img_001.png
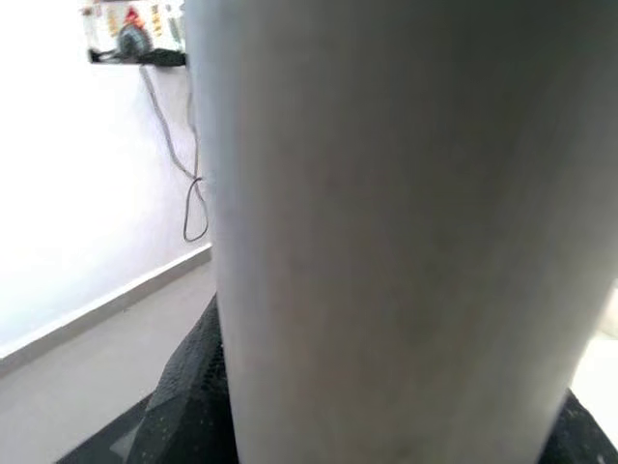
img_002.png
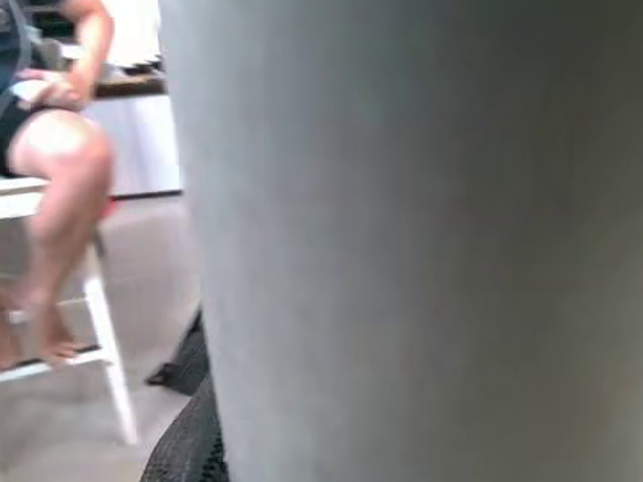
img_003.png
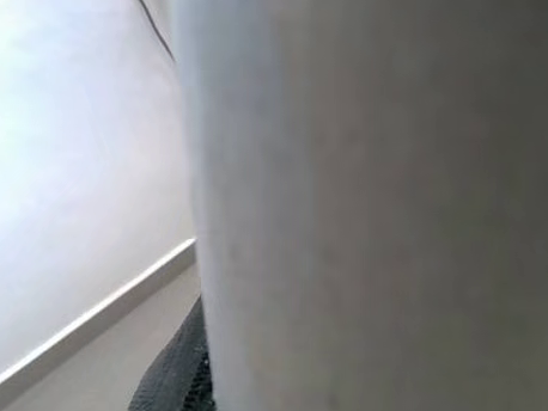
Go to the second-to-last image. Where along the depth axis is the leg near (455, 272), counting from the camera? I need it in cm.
Approximately 4.9 centimetres.
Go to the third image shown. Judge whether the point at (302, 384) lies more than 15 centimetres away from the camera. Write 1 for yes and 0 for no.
0
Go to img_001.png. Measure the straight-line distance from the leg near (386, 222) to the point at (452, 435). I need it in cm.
Approximately 4.0 centimetres.
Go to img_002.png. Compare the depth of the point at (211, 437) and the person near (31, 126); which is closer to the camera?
The point at (211, 437).
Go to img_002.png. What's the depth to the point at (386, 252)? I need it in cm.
Approximately 5.0 centimetres.
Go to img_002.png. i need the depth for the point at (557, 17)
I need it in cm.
Approximately 4.2 centimetres.
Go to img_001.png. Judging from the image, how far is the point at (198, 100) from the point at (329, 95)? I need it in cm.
Approximately 2.0 centimetres.
